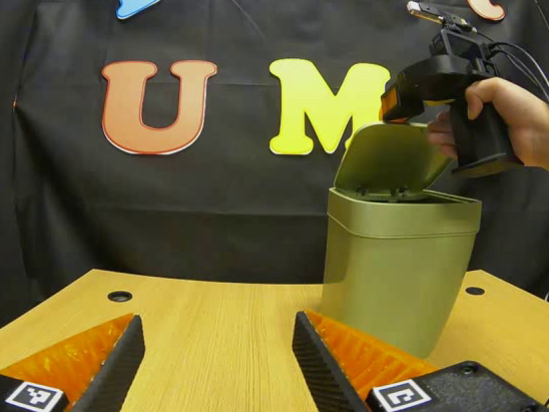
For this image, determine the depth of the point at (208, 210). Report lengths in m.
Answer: 0.743 m.
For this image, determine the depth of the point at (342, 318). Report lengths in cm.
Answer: 38.5 cm.
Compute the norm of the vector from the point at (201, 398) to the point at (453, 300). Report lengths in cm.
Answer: 34.7 cm.
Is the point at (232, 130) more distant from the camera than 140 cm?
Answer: No.
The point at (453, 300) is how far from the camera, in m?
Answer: 0.371 m.
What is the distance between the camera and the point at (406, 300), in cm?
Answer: 36.1 cm.
